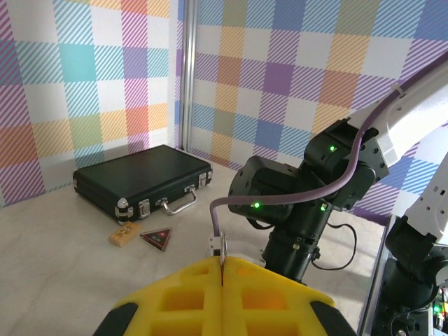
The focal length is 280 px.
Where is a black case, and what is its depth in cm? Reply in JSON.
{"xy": [140, 179], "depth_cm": 64.2}
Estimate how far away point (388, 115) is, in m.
0.30
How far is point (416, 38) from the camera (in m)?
0.61
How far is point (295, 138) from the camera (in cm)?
84.2
